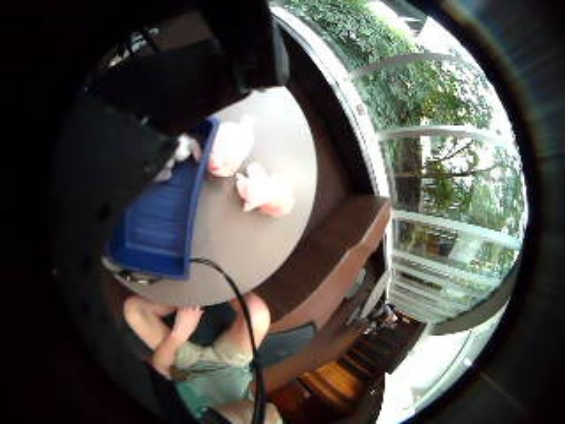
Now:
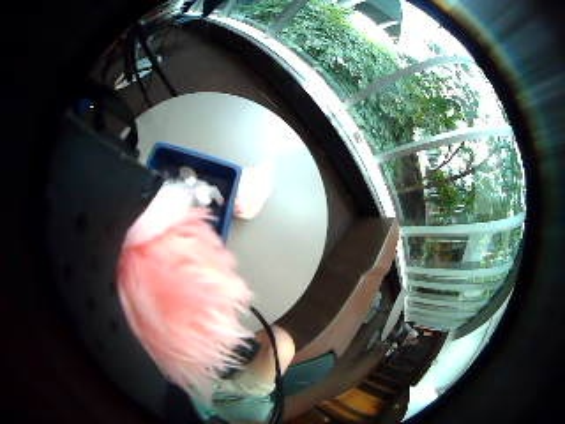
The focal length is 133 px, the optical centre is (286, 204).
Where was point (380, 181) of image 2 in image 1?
[378, 159]
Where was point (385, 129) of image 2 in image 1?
[392, 110]
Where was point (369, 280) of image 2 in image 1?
[355, 255]
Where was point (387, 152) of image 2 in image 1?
[390, 130]
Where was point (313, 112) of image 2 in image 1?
[316, 79]
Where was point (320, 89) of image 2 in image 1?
[326, 57]
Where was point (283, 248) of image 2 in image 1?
[264, 212]
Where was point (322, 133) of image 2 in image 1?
[323, 101]
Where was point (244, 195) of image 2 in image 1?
[220, 151]
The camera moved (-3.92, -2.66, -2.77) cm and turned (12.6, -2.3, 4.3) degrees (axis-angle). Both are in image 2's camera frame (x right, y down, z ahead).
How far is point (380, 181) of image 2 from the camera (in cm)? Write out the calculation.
Same point in image 1: (378, 159)
Lens distortion: too large to triangulate
Depth by eye ~ 135.0 cm
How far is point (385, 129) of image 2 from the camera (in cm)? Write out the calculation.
Same point in image 1: (392, 110)
Lens distortion: too large to triangulate
Depth by eye ~ 100.2 cm
